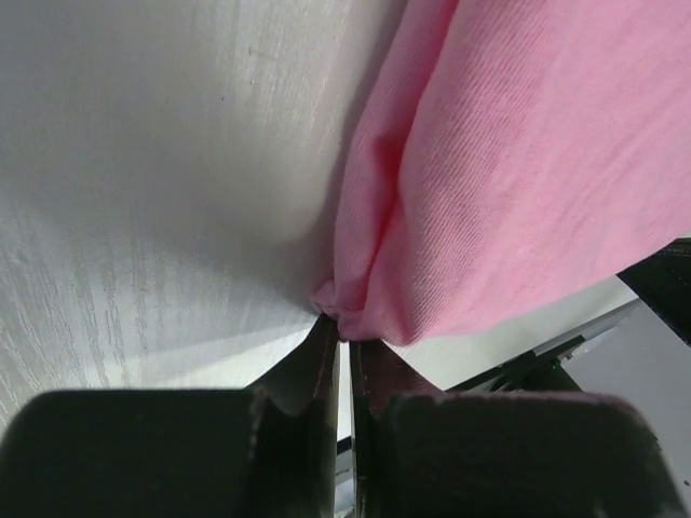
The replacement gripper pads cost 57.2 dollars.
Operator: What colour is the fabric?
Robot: The fabric is pink.
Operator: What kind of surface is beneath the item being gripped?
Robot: A pale, smooth, streaked surface
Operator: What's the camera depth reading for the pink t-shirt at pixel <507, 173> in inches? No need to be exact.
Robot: 4 inches
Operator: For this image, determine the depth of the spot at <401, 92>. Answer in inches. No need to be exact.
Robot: 3 inches
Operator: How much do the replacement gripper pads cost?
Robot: 57.2 dollars
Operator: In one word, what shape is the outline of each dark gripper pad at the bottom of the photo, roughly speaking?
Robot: Rectangular
